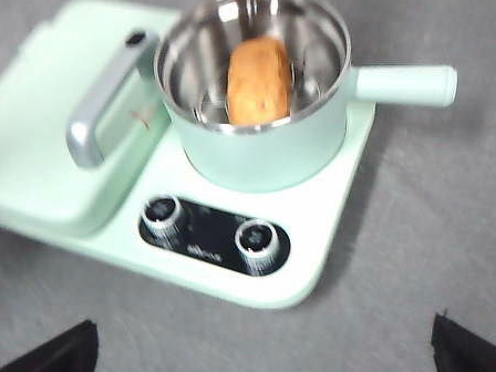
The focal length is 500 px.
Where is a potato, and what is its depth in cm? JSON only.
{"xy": [258, 81], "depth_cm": 38.3}
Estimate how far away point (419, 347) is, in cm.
40.0
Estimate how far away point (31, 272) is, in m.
0.47
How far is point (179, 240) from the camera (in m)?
0.41
